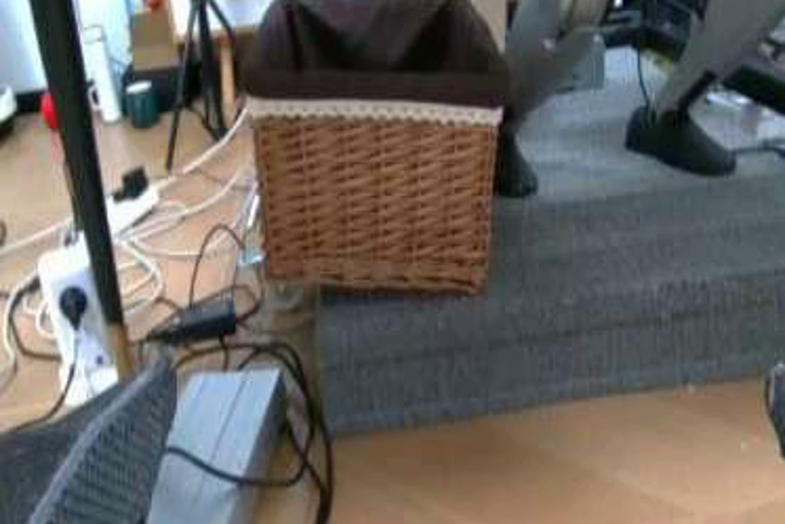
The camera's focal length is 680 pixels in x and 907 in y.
### How far away does the wicker basket at [373, 186] sit from the point where this was shot, in cm?
83.6

### What is the maximum extent of the wicker basket at [373, 186], in cm?
28.6

